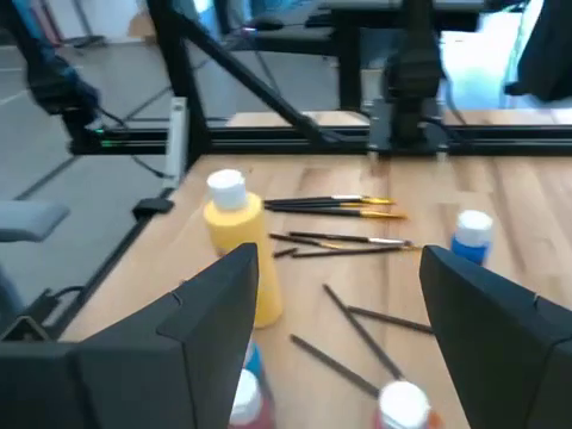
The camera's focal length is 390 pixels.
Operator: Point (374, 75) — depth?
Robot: 1074 millimeters
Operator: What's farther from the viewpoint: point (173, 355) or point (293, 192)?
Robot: point (293, 192)
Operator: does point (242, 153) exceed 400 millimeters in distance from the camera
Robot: yes
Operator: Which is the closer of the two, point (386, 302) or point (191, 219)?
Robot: point (386, 302)
